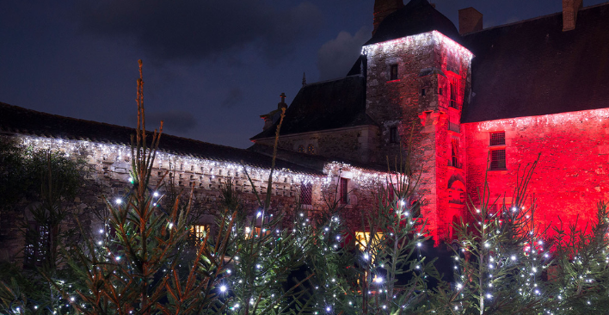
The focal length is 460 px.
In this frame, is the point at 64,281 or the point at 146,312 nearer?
the point at 146,312

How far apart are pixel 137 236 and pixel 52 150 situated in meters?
8.88

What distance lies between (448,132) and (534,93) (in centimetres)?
368

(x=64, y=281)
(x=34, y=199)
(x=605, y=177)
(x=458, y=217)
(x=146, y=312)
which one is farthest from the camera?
(x=458, y=217)

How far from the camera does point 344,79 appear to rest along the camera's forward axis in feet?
76.2

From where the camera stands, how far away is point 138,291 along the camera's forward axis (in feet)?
7.18

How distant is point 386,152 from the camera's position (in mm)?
19584

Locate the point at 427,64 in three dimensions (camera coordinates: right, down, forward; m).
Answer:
(4.94, -3.76, 18.48)

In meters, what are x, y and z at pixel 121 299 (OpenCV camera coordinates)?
(-0.84, 0.65, 2.17)

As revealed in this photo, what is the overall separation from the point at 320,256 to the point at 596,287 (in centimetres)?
394

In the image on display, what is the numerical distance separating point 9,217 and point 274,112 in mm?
16721

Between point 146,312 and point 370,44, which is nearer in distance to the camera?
point 146,312

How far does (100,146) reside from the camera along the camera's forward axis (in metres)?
11.0

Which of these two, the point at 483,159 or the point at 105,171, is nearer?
the point at 105,171

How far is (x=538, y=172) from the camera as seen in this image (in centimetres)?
1748

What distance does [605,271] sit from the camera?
621 cm

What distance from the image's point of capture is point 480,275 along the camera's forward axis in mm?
4484

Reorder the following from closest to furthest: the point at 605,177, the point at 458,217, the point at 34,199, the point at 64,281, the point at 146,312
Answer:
the point at 146,312 → the point at 64,281 → the point at 34,199 → the point at 605,177 → the point at 458,217

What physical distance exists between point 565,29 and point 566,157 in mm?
5849

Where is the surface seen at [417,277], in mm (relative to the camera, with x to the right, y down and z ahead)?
(1003, 1063, 4067)

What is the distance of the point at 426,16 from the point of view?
18.9 meters

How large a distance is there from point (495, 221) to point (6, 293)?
439 centimetres

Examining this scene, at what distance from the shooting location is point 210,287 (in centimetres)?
243
